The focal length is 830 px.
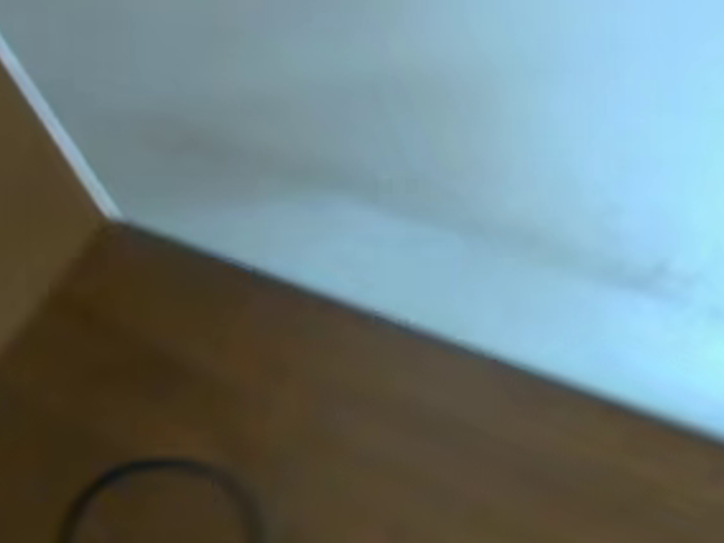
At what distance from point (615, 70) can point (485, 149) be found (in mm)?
84

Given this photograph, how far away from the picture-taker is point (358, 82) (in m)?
0.40

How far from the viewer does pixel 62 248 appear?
65.0 centimetres

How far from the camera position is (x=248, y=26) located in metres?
0.41

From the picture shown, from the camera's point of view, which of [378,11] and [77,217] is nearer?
[378,11]

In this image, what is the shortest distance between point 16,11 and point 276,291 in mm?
244

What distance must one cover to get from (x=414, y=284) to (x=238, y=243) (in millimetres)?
146

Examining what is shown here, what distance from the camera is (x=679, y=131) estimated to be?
0.33 meters

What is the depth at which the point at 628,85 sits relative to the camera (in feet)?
1.05

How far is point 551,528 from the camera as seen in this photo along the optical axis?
1.541 ft

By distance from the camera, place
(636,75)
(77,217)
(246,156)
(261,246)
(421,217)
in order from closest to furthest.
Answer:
(636,75) → (421,217) → (246,156) → (261,246) → (77,217)

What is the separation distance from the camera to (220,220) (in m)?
0.58

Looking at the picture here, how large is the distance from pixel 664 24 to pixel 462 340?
0.29m

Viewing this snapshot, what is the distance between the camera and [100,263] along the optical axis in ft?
2.11

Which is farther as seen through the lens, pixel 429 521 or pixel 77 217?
pixel 77 217

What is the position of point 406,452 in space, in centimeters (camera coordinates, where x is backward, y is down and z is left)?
(-51.1, 11.3, -2.8)

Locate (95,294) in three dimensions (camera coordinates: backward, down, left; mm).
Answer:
(-626, 18, 200)

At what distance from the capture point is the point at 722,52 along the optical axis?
0.950ft

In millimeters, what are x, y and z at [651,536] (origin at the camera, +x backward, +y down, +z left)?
(-458, 150, -164)

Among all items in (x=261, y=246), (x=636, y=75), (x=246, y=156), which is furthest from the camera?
(x=261, y=246)

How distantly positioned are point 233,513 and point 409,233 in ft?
0.67

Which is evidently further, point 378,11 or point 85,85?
point 85,85

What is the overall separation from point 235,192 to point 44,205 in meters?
0.18
